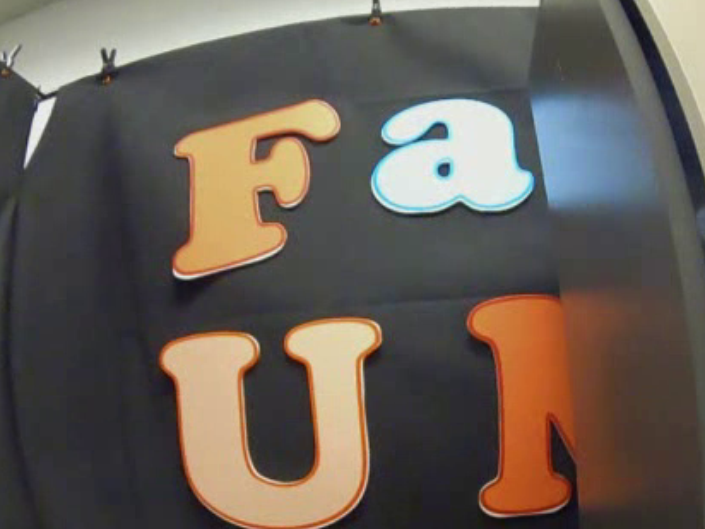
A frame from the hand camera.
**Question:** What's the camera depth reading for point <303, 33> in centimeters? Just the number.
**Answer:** 94.5

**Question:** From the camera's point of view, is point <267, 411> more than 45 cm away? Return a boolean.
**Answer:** True

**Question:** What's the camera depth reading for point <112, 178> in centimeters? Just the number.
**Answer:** 87.7

